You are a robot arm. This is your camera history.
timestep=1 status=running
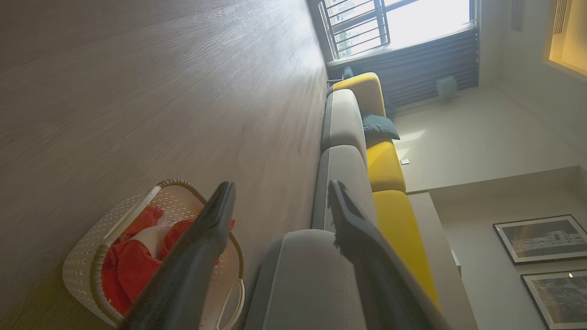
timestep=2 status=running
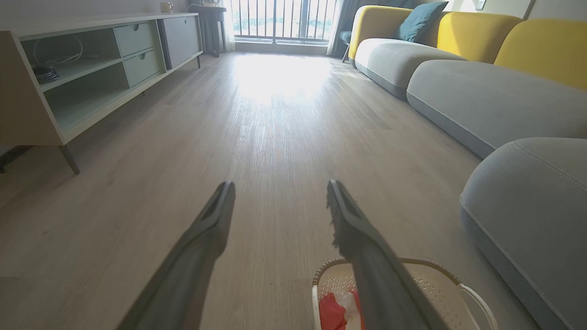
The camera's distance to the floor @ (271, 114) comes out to 1.5 m.
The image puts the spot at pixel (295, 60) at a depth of 3.0 m.
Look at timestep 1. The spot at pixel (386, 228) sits 1.8 m from the camera.
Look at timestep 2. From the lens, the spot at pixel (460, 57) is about 1.7 m away.
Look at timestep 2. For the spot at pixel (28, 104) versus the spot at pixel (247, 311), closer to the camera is the spot at pixel (247, 311).
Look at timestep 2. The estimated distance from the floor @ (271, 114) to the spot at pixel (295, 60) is 1.8 m.
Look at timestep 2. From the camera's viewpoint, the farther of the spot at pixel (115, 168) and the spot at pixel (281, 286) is the spot at pixel (115, 168).
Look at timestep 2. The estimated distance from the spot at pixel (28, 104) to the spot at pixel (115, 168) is 0.3 m.
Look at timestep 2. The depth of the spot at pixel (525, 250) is 0.5 m.
